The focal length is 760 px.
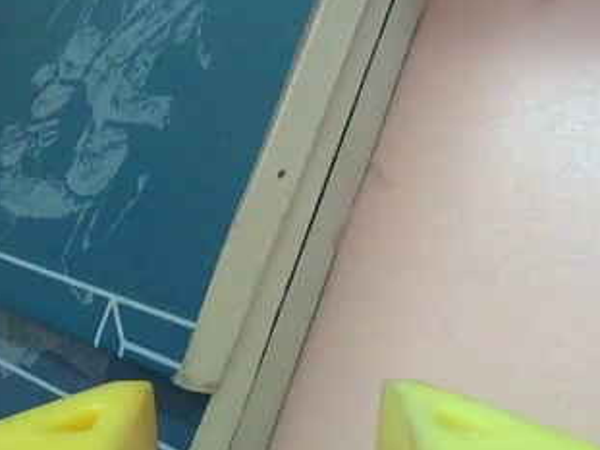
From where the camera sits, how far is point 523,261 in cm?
11.0

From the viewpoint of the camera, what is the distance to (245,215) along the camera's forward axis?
107 millimetres

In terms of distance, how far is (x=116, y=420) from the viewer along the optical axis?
80 millimetres

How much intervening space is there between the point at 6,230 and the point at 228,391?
0.05 metres

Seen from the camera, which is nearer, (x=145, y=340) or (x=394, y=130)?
(x=145, y=340)

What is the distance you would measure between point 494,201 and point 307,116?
1.22 inches

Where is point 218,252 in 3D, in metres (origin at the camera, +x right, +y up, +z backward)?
(-0.011, -0.004, -0.104)

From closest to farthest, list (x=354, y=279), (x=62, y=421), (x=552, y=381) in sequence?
(x=62, y=421) → (x=552, y=381) → (x=354, y=279)

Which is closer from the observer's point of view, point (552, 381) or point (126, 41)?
point (552, 381)

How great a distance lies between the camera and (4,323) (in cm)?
13.5

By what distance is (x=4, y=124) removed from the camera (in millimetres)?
143

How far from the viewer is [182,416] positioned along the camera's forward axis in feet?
0.35

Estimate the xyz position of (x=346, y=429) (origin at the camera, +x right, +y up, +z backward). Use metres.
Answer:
(0.007, -0.029, -0.114)

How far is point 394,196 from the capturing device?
12.7 centimetres

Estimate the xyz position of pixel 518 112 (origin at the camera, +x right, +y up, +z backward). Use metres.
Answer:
(0.034, 0.018, -0.120)

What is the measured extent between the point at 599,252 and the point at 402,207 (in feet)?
0.10

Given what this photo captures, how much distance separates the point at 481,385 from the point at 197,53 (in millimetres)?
65

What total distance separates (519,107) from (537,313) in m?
0.03

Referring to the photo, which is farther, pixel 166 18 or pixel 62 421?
pixel 166 18

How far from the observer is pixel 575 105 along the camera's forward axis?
0.11 meters

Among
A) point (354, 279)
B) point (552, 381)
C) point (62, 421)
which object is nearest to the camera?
point (62, 421)

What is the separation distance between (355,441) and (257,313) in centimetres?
2.3

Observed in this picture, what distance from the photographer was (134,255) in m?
0.11
